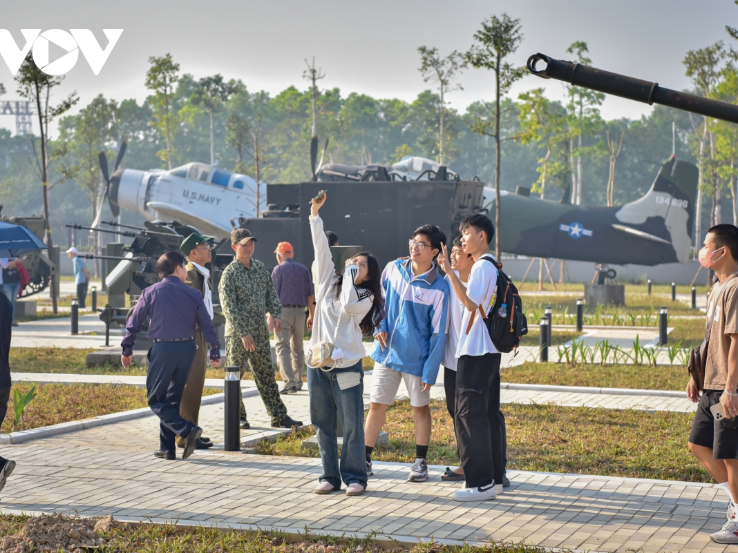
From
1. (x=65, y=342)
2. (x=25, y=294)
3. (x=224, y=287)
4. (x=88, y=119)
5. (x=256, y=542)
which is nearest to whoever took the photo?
(x=256, y=542)

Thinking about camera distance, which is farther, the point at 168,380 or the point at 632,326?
the point at 632,326

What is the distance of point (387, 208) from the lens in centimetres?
1961

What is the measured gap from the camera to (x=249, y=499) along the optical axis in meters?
6.29

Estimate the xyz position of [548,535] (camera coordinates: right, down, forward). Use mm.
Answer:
(1063, 1536, 5336)

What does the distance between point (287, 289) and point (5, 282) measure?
10.7 meters

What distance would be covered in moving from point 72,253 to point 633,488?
1663cm

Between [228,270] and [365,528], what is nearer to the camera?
[365,528]

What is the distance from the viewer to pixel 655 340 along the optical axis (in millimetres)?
17541

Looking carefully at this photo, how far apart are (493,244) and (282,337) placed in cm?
2461

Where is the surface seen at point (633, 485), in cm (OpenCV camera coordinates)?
(195, 155, 665)

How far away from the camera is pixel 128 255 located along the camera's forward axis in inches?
717

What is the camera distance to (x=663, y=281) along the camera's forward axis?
45693 millimetres

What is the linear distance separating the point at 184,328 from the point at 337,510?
2.39 meters

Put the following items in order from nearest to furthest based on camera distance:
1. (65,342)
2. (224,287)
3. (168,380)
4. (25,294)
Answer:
(168,380)
(224,287)
(65,342)
(25,294)

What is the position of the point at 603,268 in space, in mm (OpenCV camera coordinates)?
(9888, -321, 37931)

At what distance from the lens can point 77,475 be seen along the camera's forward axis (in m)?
7.08

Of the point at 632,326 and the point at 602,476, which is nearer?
the point at 602,476

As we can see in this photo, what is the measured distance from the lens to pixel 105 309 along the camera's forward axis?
16.1m

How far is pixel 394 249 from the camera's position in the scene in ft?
64.4

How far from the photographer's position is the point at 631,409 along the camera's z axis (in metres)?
10.3

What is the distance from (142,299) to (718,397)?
466cm

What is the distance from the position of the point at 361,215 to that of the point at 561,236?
1320 centimetres
